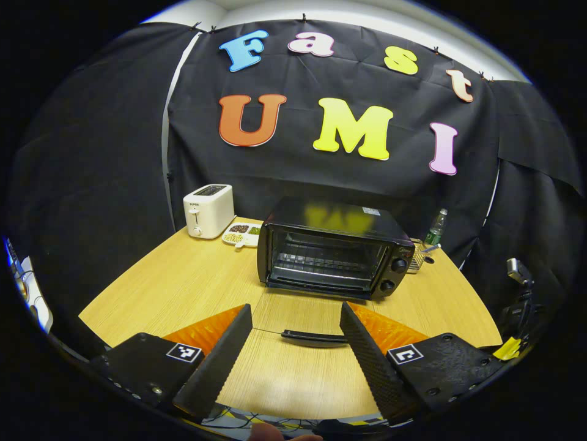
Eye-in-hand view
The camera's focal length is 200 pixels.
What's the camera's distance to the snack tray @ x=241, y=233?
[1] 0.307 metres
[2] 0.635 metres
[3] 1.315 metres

2

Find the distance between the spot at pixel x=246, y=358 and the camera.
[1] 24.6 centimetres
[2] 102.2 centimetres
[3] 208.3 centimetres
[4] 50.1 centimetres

1

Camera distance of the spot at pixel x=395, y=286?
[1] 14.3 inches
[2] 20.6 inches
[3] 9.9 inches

1

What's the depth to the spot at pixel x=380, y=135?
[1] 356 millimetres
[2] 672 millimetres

2

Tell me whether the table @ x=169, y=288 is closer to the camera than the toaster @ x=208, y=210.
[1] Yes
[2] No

1

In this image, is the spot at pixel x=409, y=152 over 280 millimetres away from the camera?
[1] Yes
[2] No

1

